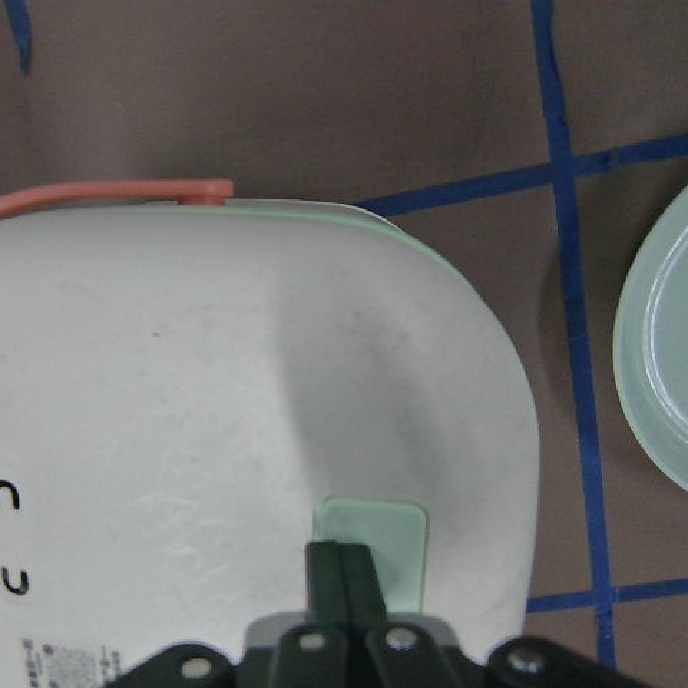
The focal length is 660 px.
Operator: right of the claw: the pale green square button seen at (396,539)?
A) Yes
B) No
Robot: A) Yes
